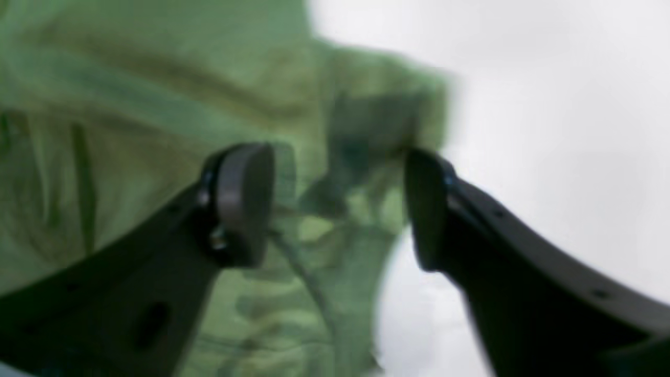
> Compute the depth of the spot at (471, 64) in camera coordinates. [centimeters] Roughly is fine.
It's roughly 12 centimeters from the lens.
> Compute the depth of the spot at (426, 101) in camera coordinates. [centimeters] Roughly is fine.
It's roughly 13 centimeters from the lens.
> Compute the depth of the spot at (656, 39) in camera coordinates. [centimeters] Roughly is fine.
It's roughly 11 centimeters from the lens.
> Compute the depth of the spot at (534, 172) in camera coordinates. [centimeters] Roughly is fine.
It's roughly 14 centimeters from the lens.
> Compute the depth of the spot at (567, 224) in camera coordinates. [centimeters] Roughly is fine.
It's roughly 15 centimeters from the lens.
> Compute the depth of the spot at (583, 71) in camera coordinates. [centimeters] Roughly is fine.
It's roughly 12 centimeters from the lens.
